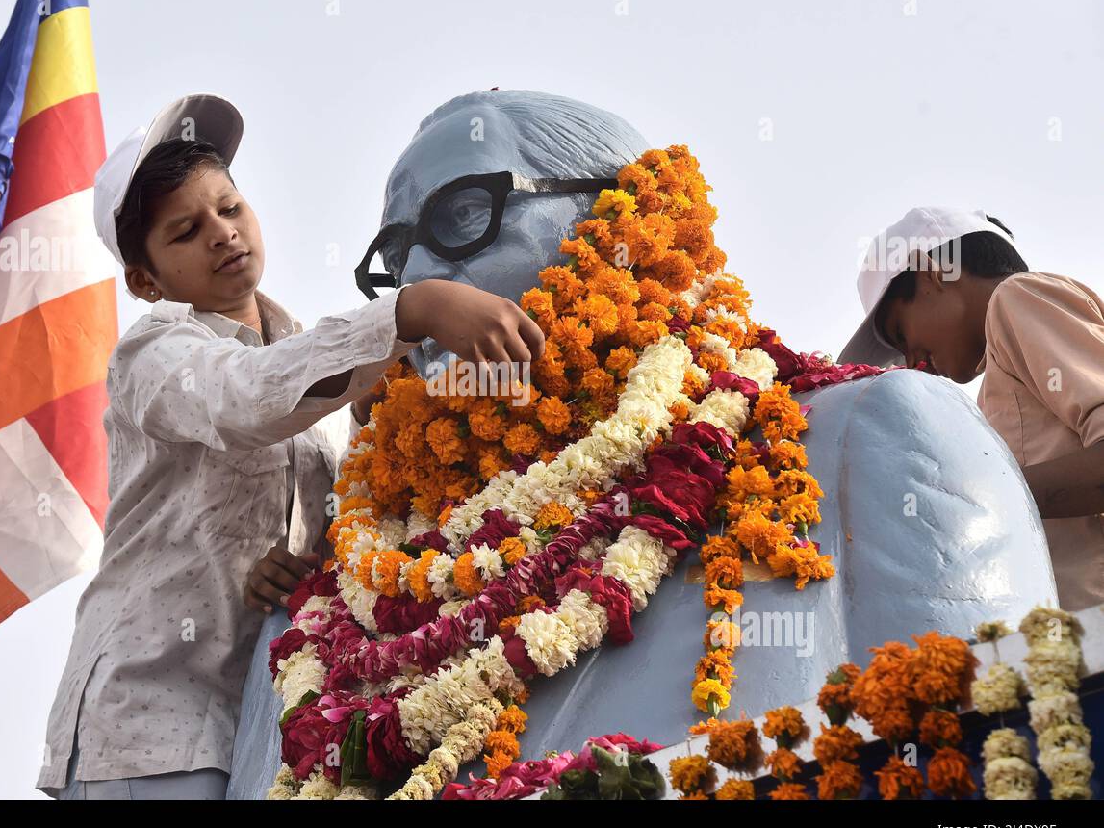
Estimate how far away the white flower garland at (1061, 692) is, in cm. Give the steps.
Opposite edges: (1047, 608), (1067, 800)
Real size ≈ 30.4 cm
Size in the image = √((1067 - 1047)² + (800 - 608)²) = 193 px
Focal length ≈ 1430 px
Distance = focal length × real size / size in the image = 1430 × 30.4 / 193 = 225.2 cm
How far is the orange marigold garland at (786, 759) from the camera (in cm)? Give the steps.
Opposite edges: (787, 706), (787, 800)
Real size ≈ 17.1 cm
Size in the image = 800 - 706 = 94 px
Distance = focal length × real size / size in the image = 1430 × 17.1 / 94 = 260.1 cm
